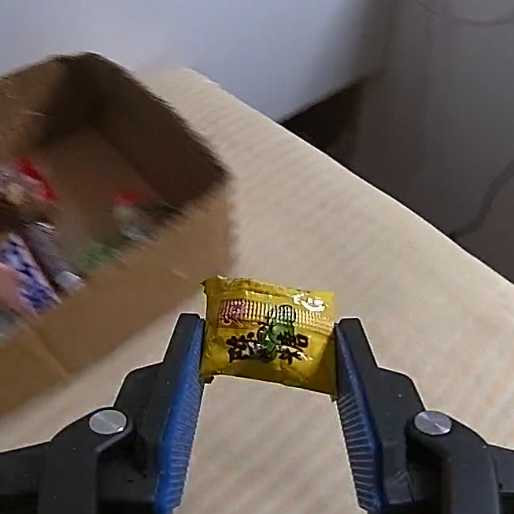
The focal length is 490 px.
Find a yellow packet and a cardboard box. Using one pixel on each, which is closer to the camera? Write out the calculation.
Yellow packet: at (266, 330), depth ≈ 10.8 cm
Cardboard box: at (100, 135), depth ≈ 31.1 cm
Depths: 10.8 < 31.1
Answer: yellow packet
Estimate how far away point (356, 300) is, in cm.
23.2
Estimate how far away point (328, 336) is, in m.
0.110
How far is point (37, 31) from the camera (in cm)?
29.4
